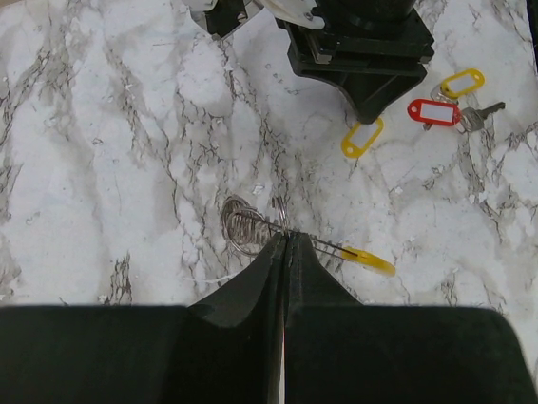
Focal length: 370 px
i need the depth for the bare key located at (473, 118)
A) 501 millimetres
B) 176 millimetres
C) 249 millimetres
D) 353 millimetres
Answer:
D
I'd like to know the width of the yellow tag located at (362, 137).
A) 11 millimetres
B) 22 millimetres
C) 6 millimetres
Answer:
B
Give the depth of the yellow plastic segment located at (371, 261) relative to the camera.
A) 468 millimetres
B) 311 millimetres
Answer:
B
